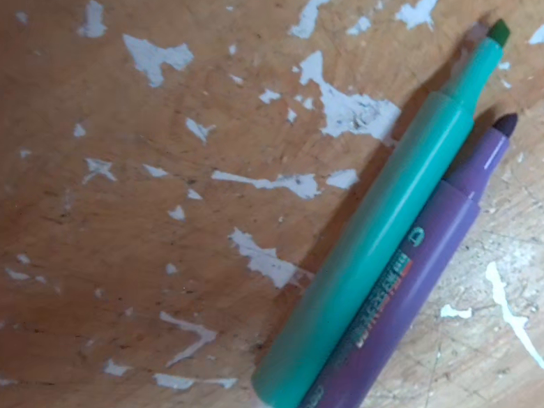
[request] What depth does the camera see the purple pen seen at (382, 313) at, in cm?
[reply] 12.8cm
[request] Range to the green pen seen at (373, 226), in cm?
[reply] 12.7cm
[request] depth from camera for the spot at pixel (207, 75)
[cm]
[reply] 14.2cm
